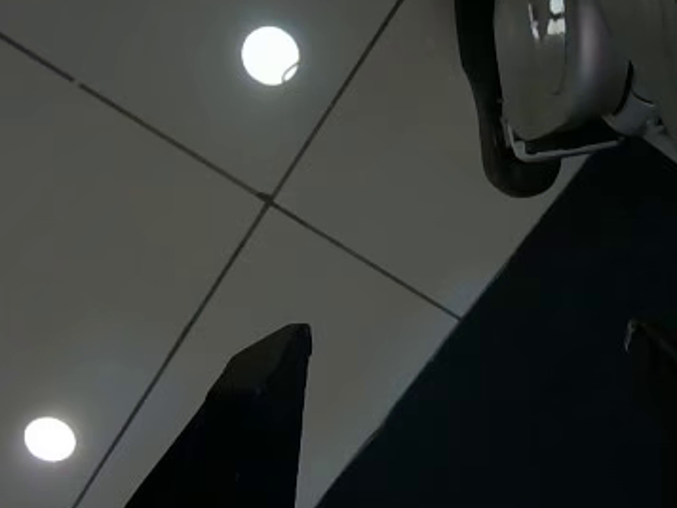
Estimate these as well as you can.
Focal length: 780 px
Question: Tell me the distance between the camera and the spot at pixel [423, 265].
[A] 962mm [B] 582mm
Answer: B

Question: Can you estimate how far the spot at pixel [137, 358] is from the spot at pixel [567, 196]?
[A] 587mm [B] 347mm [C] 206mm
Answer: B

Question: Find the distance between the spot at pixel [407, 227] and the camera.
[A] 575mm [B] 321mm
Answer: A

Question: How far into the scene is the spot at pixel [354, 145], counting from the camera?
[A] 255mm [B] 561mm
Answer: B

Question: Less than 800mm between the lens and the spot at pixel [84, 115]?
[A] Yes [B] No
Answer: A

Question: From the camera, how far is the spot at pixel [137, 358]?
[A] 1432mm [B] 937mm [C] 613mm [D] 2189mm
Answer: C

